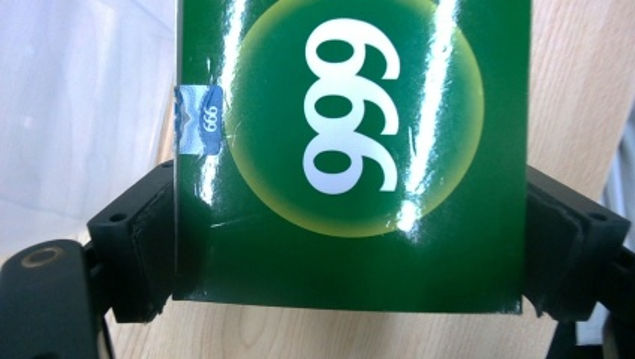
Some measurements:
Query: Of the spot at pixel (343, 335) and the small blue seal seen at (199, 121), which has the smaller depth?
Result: The small blue seal seen at (199, 121).
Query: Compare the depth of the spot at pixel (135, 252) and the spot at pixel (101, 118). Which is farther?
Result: The spot at pixel (101, 118).
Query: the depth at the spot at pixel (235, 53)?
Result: Roughly 2.9 inches.
